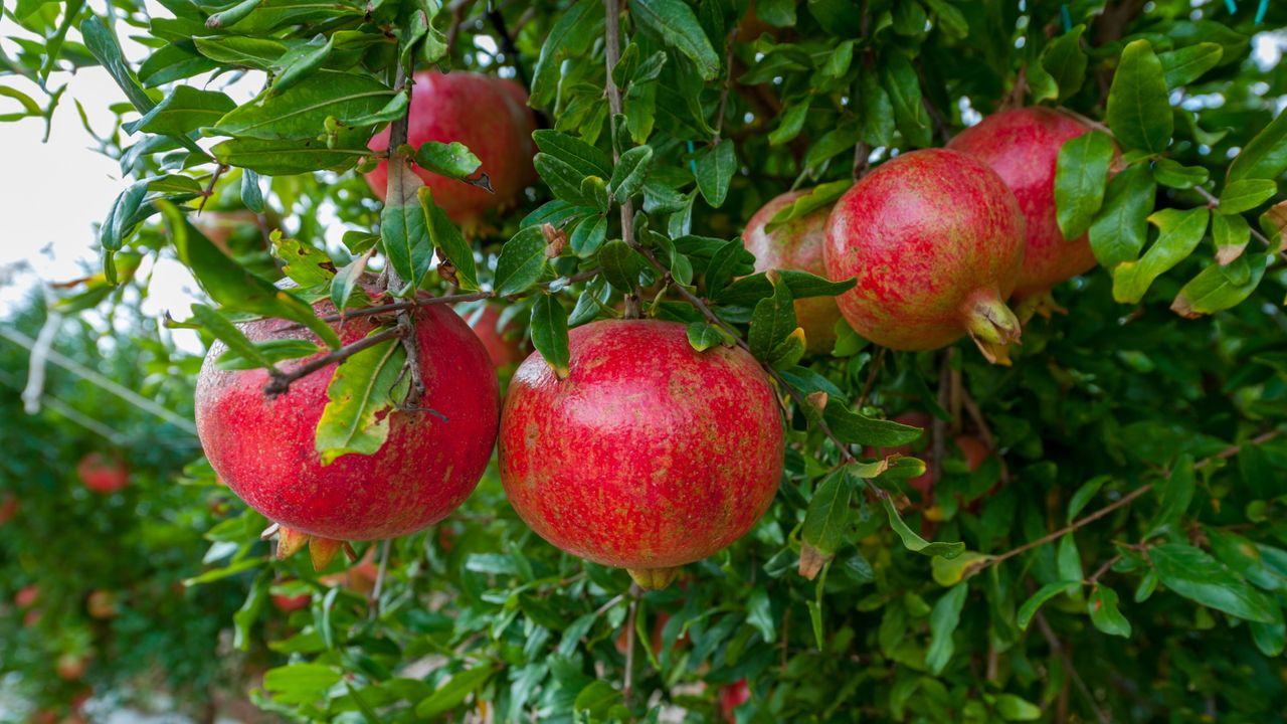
closest to lens, the thin twig at 327,360 or the ripe red pomegranate at 353,481 ... thin twig
width across the ripe red pomegranate at 353,481 (inches) ... 3.4
depth reading for the green leaf at 237,280 (inches) ... 11.2
